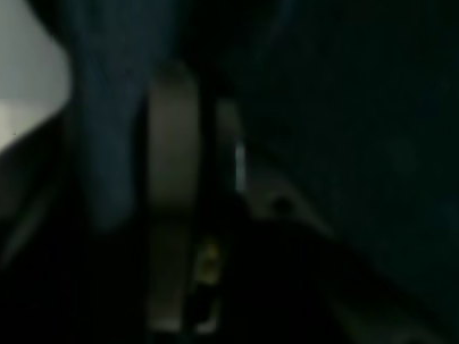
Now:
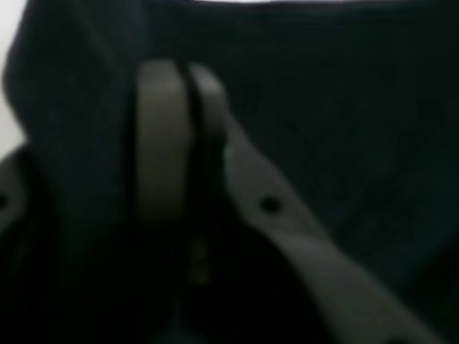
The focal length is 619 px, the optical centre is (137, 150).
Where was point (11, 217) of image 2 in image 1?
on the gripper
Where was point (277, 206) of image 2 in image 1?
on the gripper
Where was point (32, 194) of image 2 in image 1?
on the gripper
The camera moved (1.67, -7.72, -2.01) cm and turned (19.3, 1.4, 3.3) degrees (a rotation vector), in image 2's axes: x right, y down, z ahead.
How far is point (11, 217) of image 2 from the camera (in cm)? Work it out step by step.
Same point in image 1: it moves with the camera, so can't triangulate
Depth: about 8.9 cm
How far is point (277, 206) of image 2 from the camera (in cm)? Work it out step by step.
Same point in image 1: it moves with the camera, so can't triangulate
Depth: about 9.2 cm
